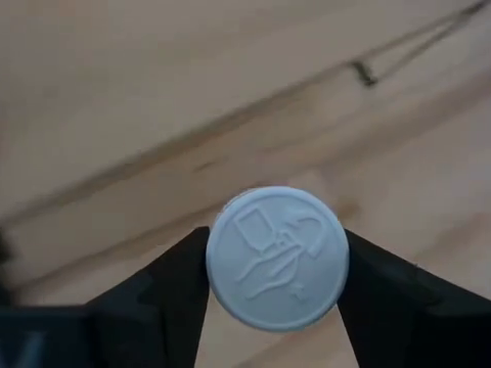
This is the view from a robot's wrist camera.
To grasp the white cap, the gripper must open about 37 mm.
